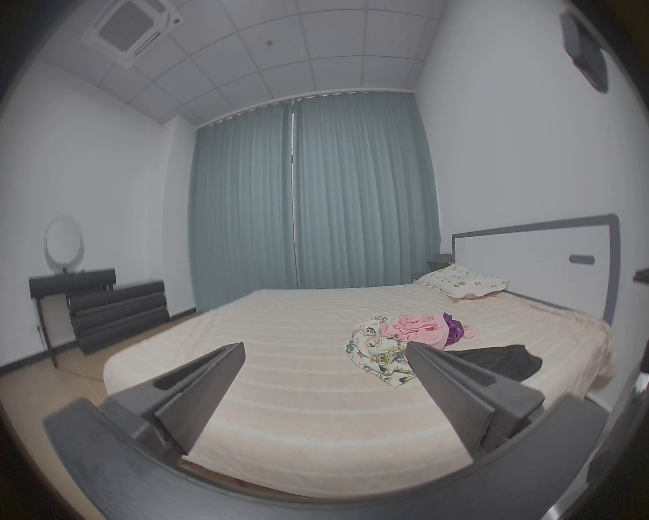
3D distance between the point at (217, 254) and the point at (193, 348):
1.85 m
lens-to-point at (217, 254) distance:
2.12 m
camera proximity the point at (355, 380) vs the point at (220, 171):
the point at (355, 380)
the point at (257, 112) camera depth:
1.96 m
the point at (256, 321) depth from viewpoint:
0.88 m
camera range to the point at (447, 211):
1.59 m
